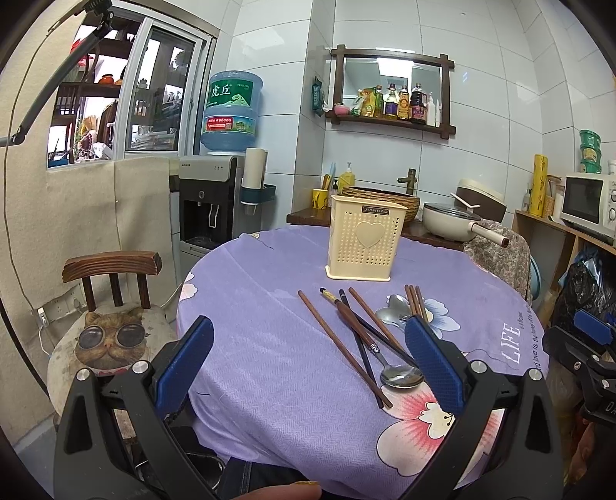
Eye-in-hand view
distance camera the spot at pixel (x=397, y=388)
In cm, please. 20.6
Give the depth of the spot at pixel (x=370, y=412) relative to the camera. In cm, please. 17.9
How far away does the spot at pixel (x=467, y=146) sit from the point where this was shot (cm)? 107.6
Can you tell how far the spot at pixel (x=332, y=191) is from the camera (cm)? 129.7
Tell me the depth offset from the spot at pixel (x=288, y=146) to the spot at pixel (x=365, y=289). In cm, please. -62.1
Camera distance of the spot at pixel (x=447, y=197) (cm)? 120.9
